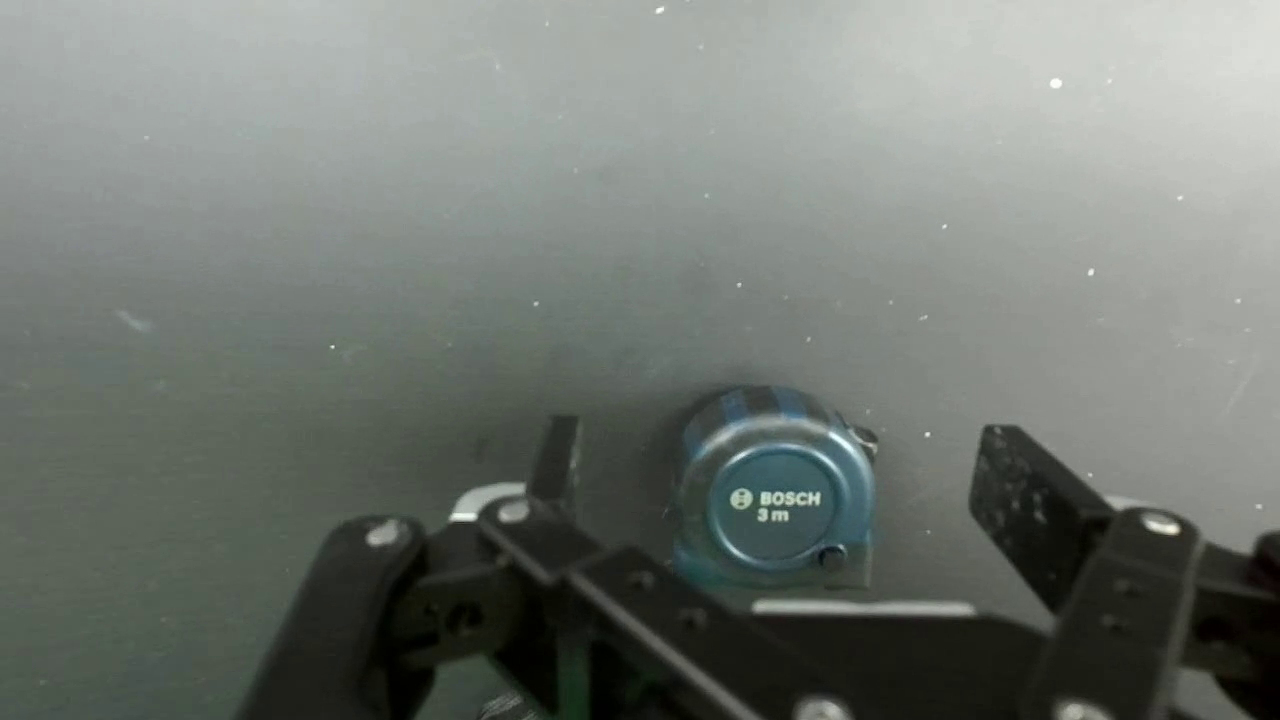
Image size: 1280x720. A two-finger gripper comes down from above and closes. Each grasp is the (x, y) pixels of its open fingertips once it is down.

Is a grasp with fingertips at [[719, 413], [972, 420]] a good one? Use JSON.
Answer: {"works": false, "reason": "finger_hits_object"}

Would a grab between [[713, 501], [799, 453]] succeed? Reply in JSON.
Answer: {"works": false, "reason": "too_narrow"}

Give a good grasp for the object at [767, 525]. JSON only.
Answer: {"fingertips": [[637, 528], [879, 426]]}

